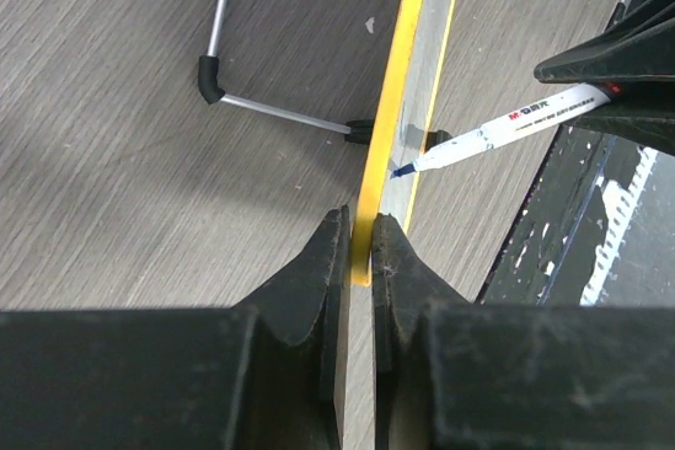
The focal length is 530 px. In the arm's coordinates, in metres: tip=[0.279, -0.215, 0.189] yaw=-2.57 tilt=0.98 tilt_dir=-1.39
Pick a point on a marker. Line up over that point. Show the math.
Marker: pixel (585, 96)
Spot straight below the gripper: (206, 190)
Gap right in the picture ≈ 0.093 m
Gap up in the picture ≈ 0.040 m
Picture right, in the arm's axes = (cos(yaw), sin(yaw)) = (cos(-2.57), sin(-2.57)) = (-0.841, -0.541)
Picture up, in the arm's axes = (-sin(yaw), cos(yaw)) = (0.541, -0.841)
Move = gap right · picture right + gap up · picture up = 0.093 · (-0.841, -0.541) + 0.040 · (0.541, -0.841) = (-0.057, -0.084) m
New position = tip + move = (0.279, -0.215) + (-0.057, -0.084) = (0.222, -0.299) m
Length of the move = √((-0.057)² + (-0.084)²) = 0.102 m
Lined up before the move (within 0.02 m)? 0.102 ≥ 0.02, so no
